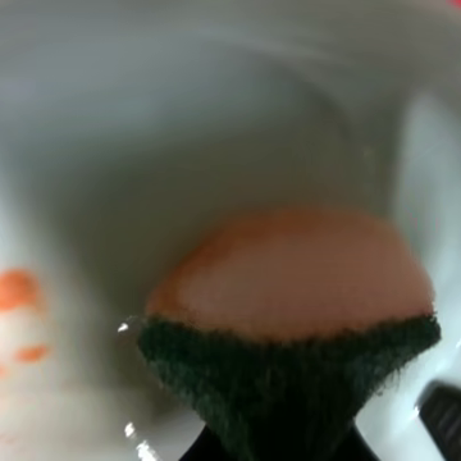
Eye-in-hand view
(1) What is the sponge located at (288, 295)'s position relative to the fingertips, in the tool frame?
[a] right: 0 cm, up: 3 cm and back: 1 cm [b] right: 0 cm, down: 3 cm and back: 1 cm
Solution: [a]
